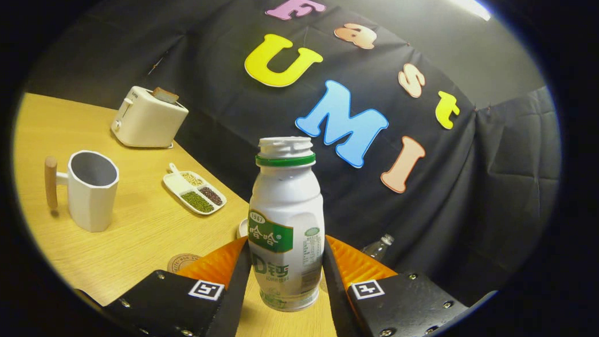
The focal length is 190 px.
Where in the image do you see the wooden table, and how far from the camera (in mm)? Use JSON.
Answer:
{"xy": [147, 238], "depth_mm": 222}

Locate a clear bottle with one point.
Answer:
(378, 246)

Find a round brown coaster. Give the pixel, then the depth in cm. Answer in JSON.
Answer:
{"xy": [180, 262], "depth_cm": 22.6}

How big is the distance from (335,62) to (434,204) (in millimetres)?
983

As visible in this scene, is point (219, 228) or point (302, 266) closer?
point (302, 266)

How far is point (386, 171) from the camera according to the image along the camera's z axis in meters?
0.845

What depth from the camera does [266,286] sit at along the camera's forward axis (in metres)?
0.114

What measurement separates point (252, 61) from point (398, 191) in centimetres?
106.4

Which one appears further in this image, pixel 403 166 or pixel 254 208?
pixel 403 166

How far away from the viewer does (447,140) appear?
2.767 feet

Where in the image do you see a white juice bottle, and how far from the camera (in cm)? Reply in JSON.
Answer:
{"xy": [285, 220], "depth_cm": 9.9}

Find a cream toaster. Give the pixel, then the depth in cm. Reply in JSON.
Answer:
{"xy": [147, 118], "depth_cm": 42.8}

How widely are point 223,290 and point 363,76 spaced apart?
1008 millimetres

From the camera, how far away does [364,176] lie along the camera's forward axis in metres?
0.842

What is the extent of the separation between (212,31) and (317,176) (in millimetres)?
1242

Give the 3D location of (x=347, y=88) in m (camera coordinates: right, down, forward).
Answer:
(0.234, -0.433, 0.801)

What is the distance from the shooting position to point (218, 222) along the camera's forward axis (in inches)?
17.16

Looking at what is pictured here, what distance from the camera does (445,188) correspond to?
0.790m

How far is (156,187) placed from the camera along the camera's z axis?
379mm

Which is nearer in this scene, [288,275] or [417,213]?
[288,275]

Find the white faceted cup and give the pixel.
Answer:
(91, 191)

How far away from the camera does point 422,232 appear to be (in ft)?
2.507

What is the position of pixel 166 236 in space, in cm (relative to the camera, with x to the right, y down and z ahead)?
(-24.4, 14.8, 26.4)
